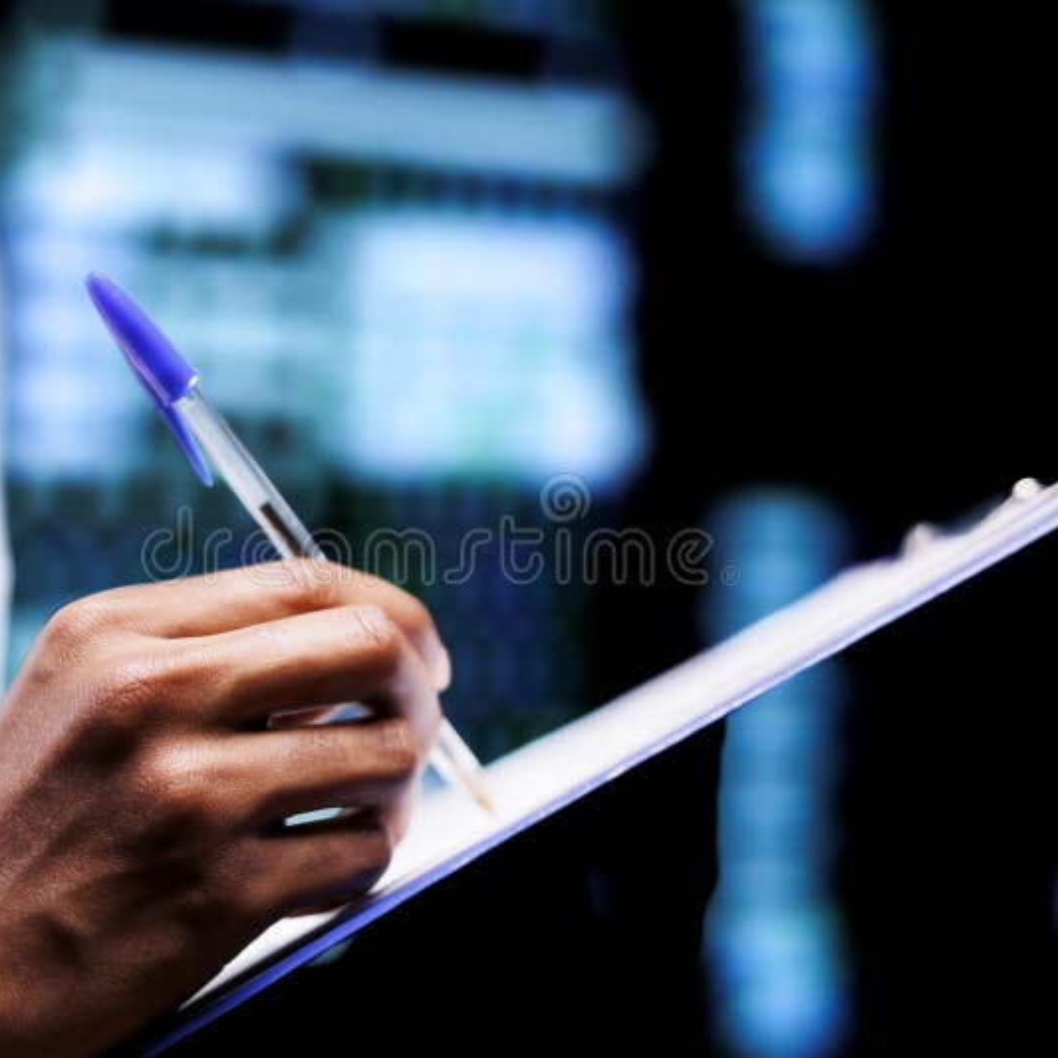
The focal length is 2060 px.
- Among the blue pen cap @ (149, 362) and the pen @ (239, 471), which one is larger lengthwise?
- the pen
- I need the width of the blue pen cap @ (149, 362).
- ~0.011 m
- Checking: how far is the clipboard @ (650, 729) from my camera right now?
- ~0.439 m
